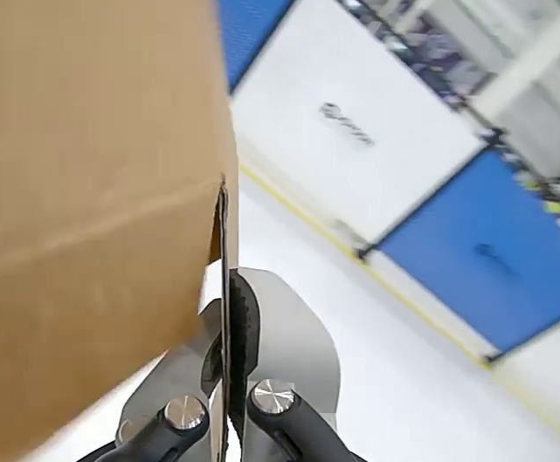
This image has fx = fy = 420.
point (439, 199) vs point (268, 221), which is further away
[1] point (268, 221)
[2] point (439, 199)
2

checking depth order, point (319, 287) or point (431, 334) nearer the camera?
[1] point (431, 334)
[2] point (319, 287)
2

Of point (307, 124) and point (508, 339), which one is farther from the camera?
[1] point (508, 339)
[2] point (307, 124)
1

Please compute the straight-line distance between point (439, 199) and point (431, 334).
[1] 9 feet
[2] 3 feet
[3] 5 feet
2

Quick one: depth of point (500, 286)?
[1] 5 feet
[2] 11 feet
2

